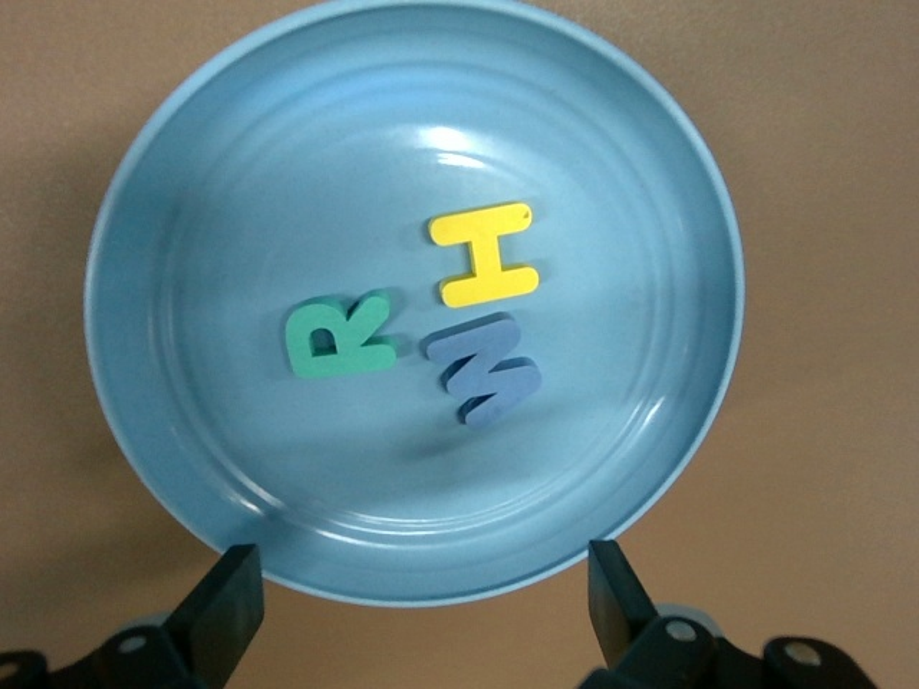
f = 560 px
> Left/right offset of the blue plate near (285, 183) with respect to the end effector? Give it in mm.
41 mm left
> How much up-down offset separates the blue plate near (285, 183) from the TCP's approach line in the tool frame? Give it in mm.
107 mm up
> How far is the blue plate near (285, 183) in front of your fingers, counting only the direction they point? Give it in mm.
12 mm
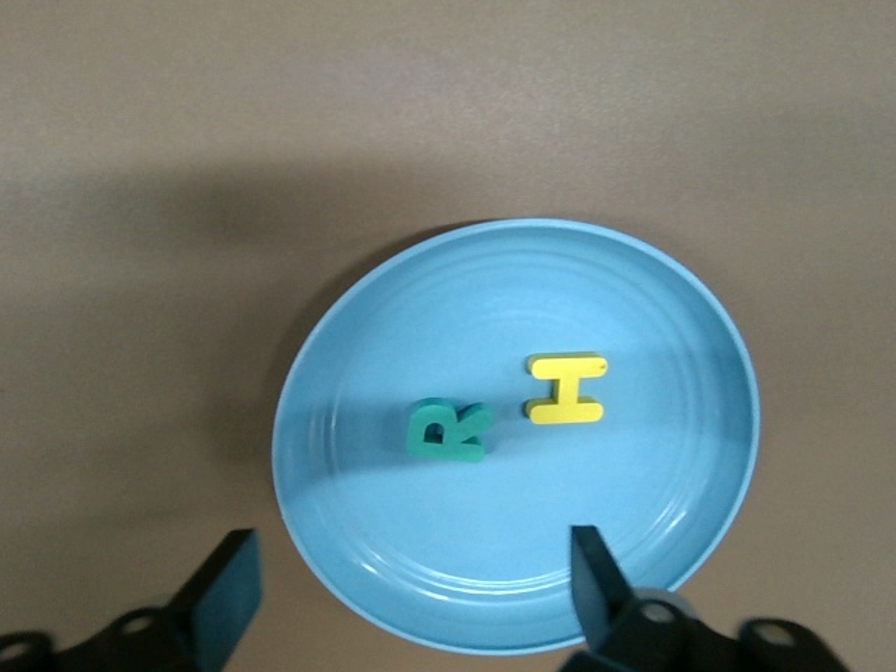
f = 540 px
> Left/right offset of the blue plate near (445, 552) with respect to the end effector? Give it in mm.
9 mm right
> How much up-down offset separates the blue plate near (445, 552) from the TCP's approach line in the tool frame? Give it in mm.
50 mm down
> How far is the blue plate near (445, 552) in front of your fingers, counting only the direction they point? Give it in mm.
83 mm
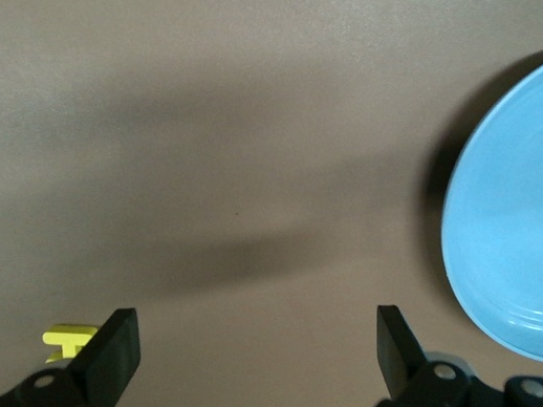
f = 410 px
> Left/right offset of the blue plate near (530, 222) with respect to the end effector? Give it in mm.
161 mm right
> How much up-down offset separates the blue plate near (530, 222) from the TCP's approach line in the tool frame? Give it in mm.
14 mm up
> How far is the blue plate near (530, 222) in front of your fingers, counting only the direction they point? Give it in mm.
82 mm
